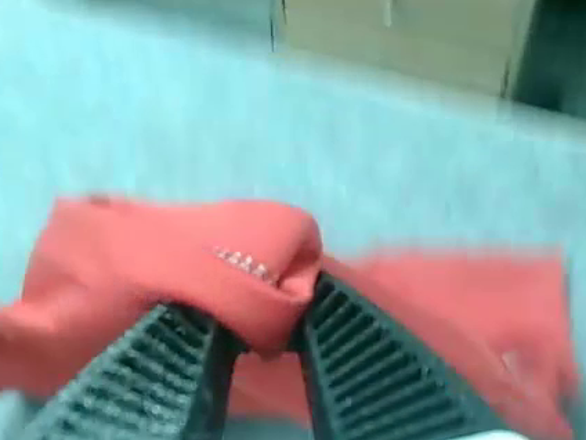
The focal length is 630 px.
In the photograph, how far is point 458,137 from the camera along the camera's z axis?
0.493 metres

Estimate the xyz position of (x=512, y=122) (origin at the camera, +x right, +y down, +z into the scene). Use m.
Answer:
(0.177, -0.079, 0.500)

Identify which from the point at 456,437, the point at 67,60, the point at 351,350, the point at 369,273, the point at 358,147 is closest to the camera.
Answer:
the point at 456,437

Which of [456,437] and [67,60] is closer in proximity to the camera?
[456,437]

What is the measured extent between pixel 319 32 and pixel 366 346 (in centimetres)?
133.3

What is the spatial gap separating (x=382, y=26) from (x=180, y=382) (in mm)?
1284

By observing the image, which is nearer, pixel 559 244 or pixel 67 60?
pixel 559 244

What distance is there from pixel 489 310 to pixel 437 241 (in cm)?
6.4

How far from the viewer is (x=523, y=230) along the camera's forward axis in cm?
43.6

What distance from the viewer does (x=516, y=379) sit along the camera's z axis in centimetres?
35.9

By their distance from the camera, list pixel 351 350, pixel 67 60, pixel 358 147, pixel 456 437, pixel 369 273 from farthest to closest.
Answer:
pixel 67 60
pixel 358 147
pixel 369 273
pixel 351 350
pixel 456 437

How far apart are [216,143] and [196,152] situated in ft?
0.058

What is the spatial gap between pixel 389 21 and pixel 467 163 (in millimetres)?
883

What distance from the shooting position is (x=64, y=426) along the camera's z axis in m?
0.088

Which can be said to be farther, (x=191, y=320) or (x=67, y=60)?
(x=67, y=60)

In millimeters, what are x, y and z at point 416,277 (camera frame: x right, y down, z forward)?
(80, 37, 408)

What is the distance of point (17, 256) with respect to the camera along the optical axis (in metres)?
0.451

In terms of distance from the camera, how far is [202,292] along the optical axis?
0.117 meters

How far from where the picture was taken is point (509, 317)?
1.264 feet

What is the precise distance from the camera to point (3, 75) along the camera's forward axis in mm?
581

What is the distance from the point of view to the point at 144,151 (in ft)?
1.667

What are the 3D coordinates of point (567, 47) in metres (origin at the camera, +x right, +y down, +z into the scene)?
(0.680, -0.426, 1.525)

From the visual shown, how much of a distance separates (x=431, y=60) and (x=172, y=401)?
51.19 inches
